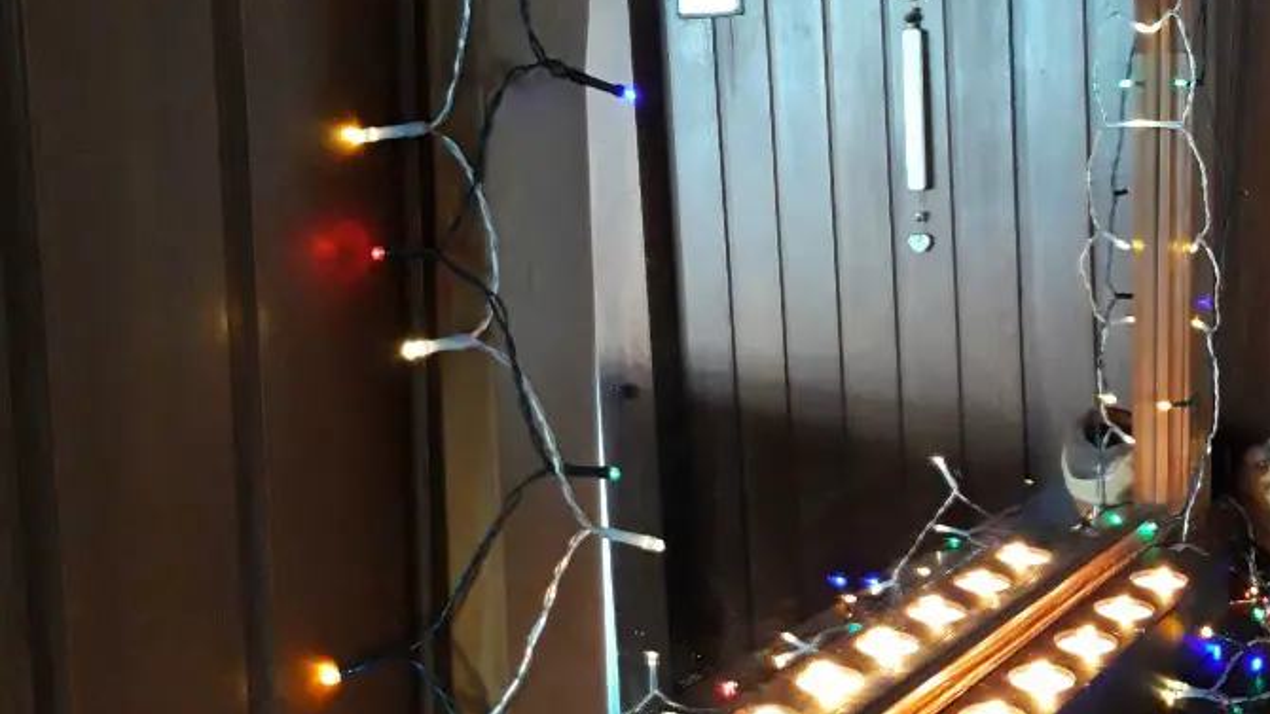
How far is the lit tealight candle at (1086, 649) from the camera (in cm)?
124.7
